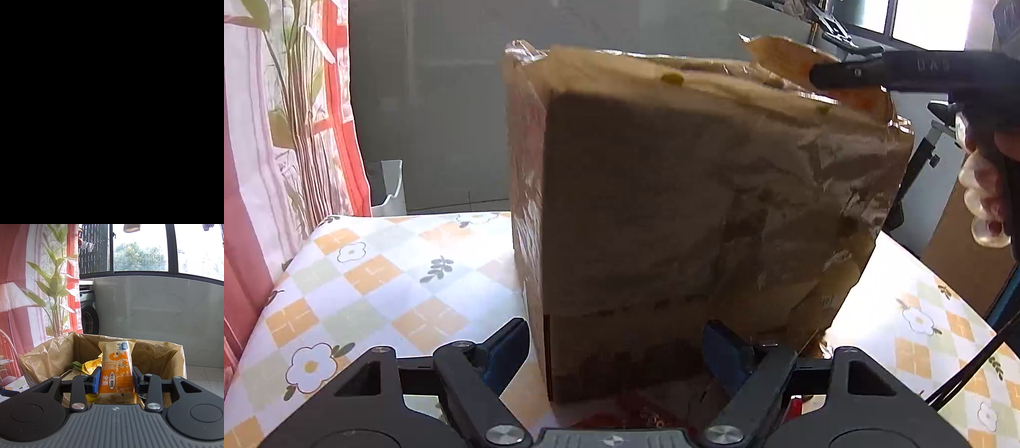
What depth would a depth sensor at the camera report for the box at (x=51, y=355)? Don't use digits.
twenty-nine centimetres
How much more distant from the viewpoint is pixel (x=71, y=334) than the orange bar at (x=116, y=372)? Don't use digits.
twenty-four centimetres
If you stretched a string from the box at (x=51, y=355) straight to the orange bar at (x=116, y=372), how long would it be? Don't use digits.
twenty-three centimetres
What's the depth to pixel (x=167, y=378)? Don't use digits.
twenty-four centimetres
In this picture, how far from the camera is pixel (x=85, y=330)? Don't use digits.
one hundred thirty-nine centimetres
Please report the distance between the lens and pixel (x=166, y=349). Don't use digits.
twenty-seven centimetres
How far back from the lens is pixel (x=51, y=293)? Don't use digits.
sixty-one centimetres
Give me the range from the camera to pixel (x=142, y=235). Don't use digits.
one hundred sixteen centimetres
